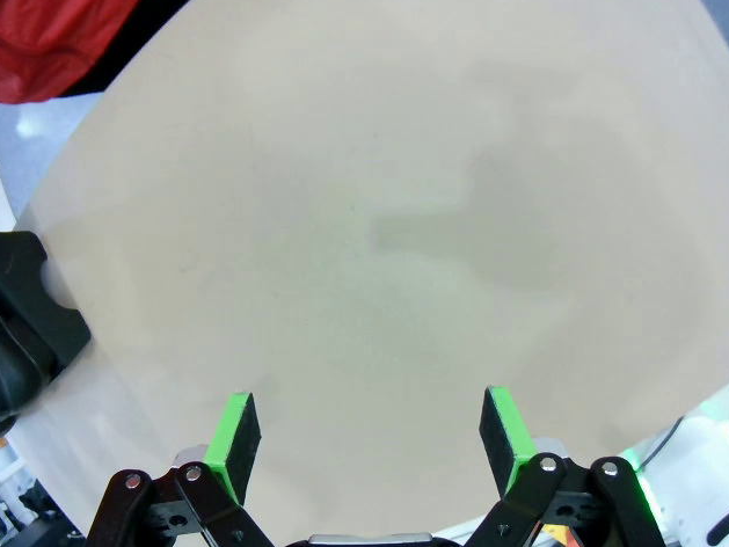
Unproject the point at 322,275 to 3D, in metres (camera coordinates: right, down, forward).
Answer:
(-0.035, 0.001, 0.356)

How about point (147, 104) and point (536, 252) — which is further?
point (147, 104)

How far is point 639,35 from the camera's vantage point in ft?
0.82

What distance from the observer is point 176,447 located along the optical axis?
1.472 ft

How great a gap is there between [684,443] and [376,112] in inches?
21.70

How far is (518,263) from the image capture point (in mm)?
320

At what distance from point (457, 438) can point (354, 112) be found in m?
0.30

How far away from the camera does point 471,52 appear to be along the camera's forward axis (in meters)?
0.29

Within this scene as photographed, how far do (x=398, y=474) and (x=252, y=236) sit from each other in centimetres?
27.3

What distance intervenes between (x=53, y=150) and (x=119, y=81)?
1.59 metres

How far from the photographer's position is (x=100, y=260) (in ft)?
1.33

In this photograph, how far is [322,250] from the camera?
0.35 meters

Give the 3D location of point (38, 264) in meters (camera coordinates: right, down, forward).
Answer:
(-0.397, -0.012, 0.404)

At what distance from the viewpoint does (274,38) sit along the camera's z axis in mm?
314

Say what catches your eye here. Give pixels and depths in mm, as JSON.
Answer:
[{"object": "stand", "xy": [28, 318], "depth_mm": 358}]

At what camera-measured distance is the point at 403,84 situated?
1.000 ft

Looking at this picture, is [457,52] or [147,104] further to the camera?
[147,104]

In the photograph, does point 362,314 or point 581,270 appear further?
point 362,314
